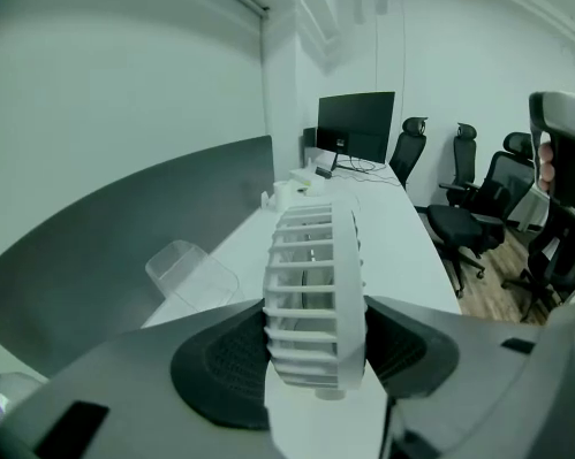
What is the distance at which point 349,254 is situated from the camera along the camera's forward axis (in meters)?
0.076

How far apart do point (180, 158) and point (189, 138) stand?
0.358m

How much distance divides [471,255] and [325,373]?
1993mm

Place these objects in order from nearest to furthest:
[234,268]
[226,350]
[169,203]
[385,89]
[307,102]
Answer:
1. [226,350]
2. [169,203]
3. [234,268]
4. [307,102]
5. [385,89]

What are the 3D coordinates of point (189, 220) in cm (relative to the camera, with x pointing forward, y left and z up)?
(36.0, 21.3, 1.7)

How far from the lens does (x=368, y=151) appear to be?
79.9 centimetres

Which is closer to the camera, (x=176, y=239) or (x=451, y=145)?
(x=176, y=239)

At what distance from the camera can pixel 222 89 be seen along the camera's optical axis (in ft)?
2.026

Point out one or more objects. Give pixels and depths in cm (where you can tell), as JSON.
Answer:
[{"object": "matte grey partition", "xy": [115, 231]}, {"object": "clear plastic cup", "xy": [188, 272]}, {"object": "flat black monitor", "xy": [355, 128], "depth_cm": 82.2}]

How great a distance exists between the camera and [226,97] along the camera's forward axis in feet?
2.131

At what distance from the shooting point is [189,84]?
0.477 meters

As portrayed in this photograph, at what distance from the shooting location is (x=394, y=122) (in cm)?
143.6

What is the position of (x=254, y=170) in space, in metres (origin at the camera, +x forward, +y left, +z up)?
(0.554, 0.113, 0.191)

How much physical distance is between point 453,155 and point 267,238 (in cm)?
224.8

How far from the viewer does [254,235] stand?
1.681ft

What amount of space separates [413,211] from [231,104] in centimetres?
92.6

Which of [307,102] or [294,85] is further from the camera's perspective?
[307,102]

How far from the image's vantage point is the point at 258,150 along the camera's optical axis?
546 millimetres
